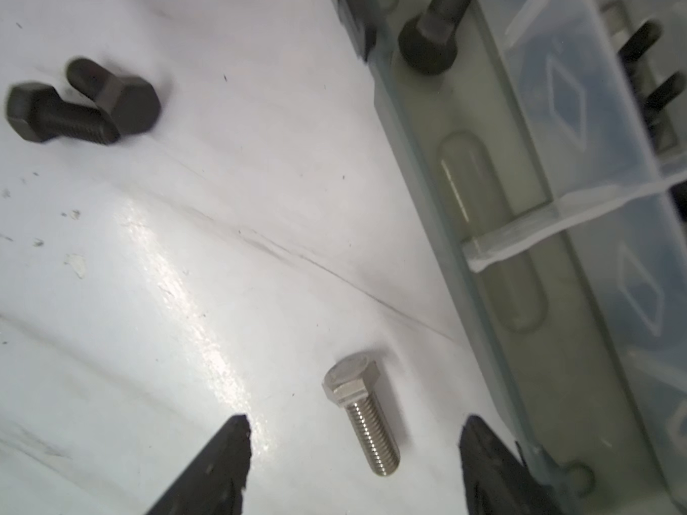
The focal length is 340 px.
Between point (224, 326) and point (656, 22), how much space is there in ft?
0.77

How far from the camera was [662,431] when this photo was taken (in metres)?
0.15

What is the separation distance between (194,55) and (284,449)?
0.19 metres

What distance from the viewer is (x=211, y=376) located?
174mm

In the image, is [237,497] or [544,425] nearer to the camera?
[237,497]

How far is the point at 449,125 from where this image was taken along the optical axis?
16.1 cm

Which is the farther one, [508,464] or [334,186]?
[334,186]

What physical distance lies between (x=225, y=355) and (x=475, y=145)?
0.512 ft

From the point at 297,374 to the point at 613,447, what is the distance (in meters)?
0.16

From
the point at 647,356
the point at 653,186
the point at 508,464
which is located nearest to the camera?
the point at 508,464

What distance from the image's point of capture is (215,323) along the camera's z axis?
0.568 ft

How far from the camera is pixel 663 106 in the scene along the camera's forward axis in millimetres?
147

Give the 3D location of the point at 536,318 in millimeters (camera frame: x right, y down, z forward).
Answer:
(93, 27, 161)

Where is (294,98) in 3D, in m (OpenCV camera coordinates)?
(-0.024, -0.073, 0.167)

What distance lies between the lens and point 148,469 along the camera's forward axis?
0.18 meters

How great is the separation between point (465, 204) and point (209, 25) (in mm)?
150

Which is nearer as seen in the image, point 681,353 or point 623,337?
point 681,353

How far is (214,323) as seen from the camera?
17.3 centimetres

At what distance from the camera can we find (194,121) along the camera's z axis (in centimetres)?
17.0

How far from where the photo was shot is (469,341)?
16.5cm

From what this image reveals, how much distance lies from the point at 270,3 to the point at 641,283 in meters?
0.20

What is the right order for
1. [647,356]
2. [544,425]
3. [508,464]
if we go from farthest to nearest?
[544,425] → [647,356] → [508,464]

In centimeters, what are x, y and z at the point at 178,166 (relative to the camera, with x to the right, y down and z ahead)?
(-8.2, -4.3, 17.2)
